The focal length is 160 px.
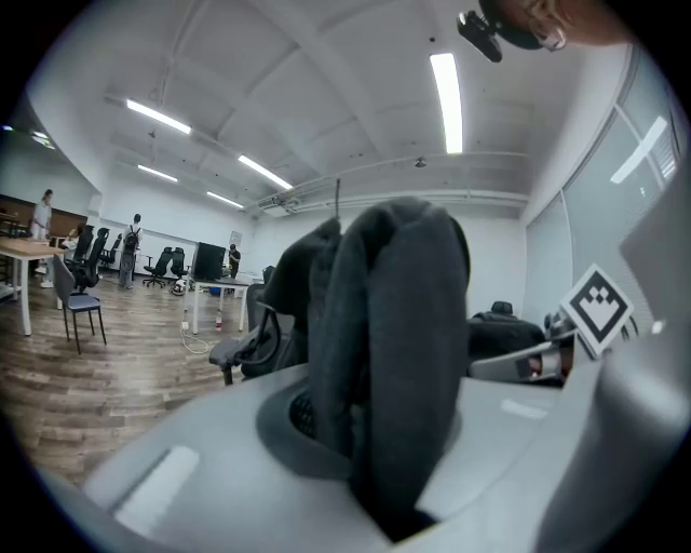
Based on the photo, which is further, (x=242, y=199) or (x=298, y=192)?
(x=242, y=199)

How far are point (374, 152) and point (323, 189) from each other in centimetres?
175.2

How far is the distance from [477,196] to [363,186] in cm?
250.7

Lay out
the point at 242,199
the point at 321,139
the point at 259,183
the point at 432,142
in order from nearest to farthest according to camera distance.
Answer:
the point at 432,142
the point at 321,139
the point at 259,183
the point at 242,199

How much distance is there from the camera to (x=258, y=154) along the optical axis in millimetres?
3122

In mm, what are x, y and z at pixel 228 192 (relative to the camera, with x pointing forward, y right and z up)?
(4409, -4032, 2760)

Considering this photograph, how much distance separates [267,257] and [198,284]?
3.761m

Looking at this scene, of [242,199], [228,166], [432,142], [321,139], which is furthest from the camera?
[242,199]

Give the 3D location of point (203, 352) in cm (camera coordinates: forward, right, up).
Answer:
(136.2, -162.1, -87.6)

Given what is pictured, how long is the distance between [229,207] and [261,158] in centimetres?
298.8

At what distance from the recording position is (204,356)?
130.0 cm

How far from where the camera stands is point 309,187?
4057 mm

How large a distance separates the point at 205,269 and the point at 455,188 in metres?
4.380

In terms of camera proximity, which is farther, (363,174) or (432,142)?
(363,174)

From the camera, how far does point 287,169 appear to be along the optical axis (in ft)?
12.135

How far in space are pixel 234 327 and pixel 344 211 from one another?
356.5 cm

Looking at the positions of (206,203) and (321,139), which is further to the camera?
(206,203)

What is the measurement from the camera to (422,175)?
2896 millimetres

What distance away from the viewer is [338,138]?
269.4 centimetres

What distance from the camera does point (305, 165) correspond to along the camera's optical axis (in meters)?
3.556

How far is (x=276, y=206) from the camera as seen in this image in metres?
4.527

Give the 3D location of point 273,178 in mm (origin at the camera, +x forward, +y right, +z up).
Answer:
(2929, -1550, 1999)

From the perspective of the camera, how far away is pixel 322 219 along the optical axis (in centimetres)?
439.7
